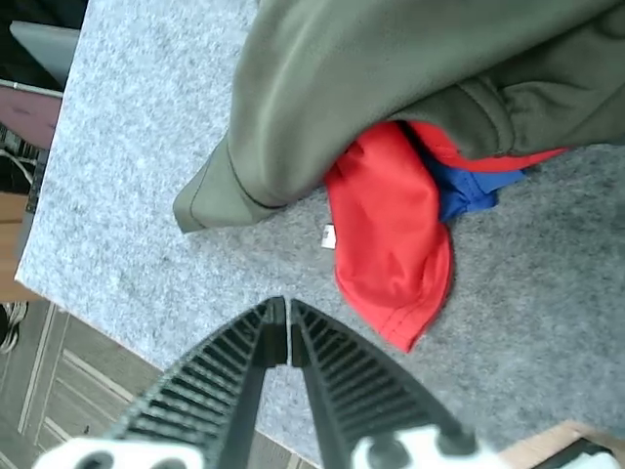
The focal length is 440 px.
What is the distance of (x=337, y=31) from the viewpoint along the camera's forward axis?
15.9 cm

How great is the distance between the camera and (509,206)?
0.740ft

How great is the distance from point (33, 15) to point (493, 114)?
0.696m

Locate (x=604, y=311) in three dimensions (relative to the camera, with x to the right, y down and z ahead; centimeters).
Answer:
(13.7, 3.5, 20.6)

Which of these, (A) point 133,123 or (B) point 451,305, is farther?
(A) point 133,123

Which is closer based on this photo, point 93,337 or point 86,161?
point 86,161

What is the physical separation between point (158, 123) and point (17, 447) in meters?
1.500

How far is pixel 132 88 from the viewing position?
1.143ft

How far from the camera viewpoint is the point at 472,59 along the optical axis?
0.485 ft

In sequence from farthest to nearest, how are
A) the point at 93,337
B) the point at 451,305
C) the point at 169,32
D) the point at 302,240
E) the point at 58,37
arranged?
the point at 93,337
the point at 58,37
the point at 169,32
the point at 302,240
the point at 451,305

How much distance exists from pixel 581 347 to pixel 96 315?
332 mm

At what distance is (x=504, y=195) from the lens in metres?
0.227

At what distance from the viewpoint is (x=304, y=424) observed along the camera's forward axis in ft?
0.887

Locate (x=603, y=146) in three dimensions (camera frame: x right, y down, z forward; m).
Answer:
(0.138, -0.042, 0.209)

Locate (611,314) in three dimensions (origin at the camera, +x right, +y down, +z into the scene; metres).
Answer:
(0.140, 0.036, 0.204)

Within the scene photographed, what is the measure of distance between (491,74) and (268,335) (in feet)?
0.406

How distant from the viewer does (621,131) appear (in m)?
0.178

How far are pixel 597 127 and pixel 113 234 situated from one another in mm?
323

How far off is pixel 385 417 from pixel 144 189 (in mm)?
299

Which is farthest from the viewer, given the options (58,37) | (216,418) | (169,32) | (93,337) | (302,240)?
(93,337)

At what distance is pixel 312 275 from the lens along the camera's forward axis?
0.273 m

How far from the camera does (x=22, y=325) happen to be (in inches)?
54.20

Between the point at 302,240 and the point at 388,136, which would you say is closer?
the point at 388,136
